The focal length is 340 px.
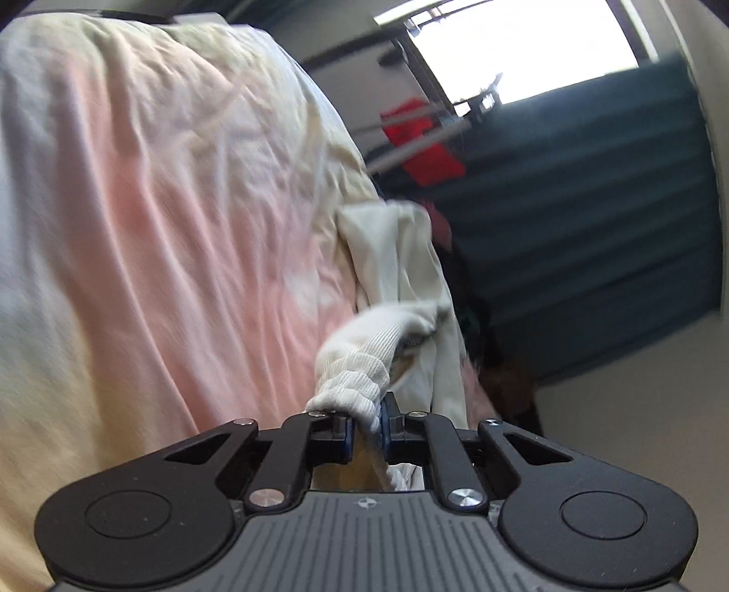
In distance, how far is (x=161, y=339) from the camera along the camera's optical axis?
6.62 inches

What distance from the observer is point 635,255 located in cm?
152.7

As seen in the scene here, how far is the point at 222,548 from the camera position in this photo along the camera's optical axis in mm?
44

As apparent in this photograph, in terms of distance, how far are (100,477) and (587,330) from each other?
2287mm

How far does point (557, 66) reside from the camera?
4.064 feet

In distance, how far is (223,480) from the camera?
0.067 m

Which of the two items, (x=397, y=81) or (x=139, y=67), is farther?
(x=397, y=81)

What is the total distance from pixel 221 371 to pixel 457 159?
1.247 m

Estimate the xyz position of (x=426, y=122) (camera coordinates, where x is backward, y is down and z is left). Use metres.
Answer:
(-1.090, -0.704, -0.217)

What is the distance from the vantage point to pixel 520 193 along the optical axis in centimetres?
155.2

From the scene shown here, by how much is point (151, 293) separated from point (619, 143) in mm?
2051

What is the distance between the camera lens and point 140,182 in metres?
0.171

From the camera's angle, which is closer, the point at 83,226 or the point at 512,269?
the point at 83,226

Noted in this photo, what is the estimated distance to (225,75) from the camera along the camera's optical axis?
0.928ft

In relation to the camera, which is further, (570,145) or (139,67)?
(570,145)

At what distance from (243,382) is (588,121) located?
1.925 metres

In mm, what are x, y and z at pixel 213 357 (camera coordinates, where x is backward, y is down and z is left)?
(-200, 27, 97)
